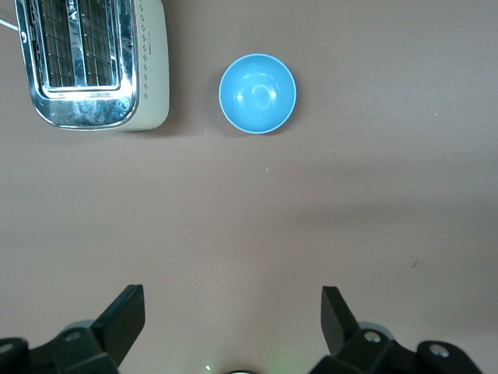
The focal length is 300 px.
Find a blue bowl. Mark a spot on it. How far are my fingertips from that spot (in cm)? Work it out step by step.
Where the fingertips would meet: pixel (232, 304), depth ≈ 16.4 cm
Blue bowl: pixel (258, 93), depth ≈ 55.2 cm
Forward = object depth - fingertip depth = 55.2 - 16.4 = 38.8 cm
Right of the fingertips ≈ 2.4 cm
Down from the fingertips ≈ -24.0 cm
Straight-line distance = √(forward² + right² + down²) = √(38.8² + 2.4² + (-24.0)²) = 45.7 cm
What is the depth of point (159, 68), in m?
0.495
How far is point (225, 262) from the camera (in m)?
0.623
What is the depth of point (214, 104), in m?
0.574
